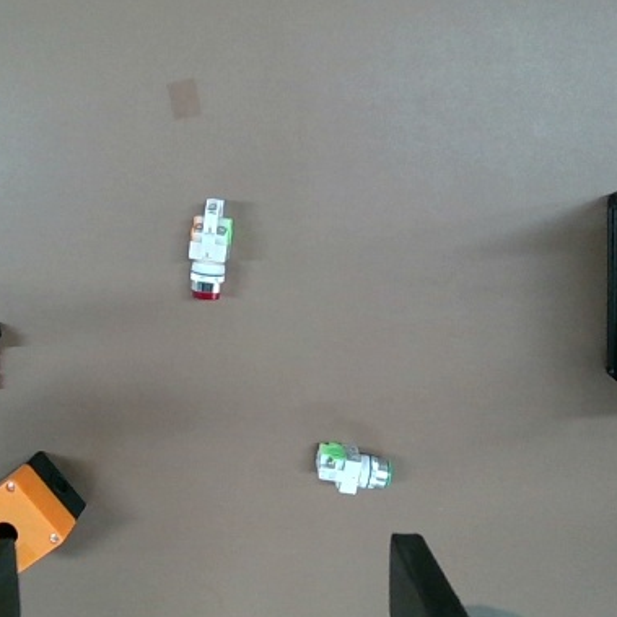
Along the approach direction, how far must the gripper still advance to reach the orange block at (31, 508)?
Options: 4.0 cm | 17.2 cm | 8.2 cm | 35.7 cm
35.7 cm
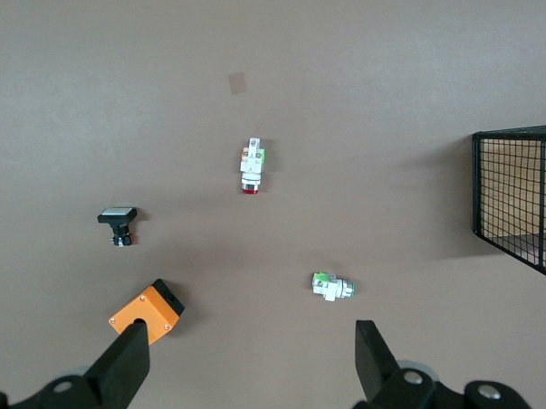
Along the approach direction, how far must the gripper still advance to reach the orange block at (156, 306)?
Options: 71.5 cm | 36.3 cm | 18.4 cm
36.3 cm
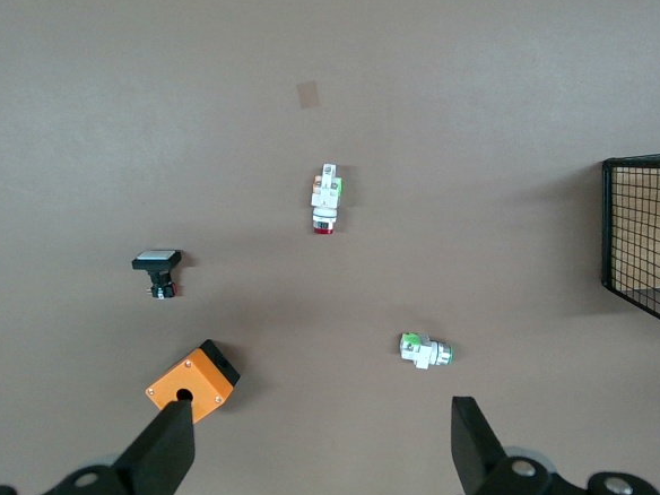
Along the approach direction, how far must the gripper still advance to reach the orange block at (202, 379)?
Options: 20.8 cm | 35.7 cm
35.7 cm
